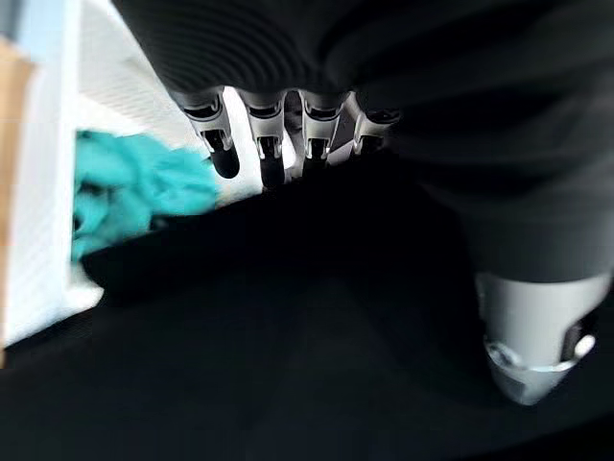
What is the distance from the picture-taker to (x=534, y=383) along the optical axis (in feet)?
0.28

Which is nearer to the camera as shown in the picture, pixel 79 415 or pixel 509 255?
pixel 509 255

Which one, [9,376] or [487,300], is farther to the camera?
[9,376]

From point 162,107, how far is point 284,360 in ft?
1.44

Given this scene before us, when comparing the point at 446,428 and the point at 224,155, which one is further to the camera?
the point at 224,155

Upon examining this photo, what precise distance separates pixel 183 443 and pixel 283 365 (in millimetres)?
49

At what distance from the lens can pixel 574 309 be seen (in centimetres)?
7.1

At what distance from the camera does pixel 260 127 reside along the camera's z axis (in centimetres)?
14.6

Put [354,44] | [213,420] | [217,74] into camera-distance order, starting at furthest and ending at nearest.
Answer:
[213,420], [217,74], [354,44]

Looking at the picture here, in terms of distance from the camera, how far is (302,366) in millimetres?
114

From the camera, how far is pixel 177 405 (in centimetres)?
12.2

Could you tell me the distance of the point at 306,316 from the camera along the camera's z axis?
12.3 centimetres

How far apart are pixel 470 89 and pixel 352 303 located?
0.09m

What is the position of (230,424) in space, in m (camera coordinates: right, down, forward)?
(-0.031, 0.065, 0.111)

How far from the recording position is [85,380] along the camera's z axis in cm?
14.2

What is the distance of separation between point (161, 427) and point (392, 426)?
0.303 ft

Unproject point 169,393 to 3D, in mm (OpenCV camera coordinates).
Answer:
(-60, 60, 125)

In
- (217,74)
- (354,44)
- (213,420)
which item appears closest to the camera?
(354,44)

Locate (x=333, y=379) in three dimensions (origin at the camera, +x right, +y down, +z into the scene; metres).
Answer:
(0.007, 0.048, 0.109)

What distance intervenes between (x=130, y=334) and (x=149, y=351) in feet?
0.05

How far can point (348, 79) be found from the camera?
6.4cm

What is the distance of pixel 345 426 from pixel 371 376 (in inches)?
0.72

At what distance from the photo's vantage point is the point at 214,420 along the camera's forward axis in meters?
0.11
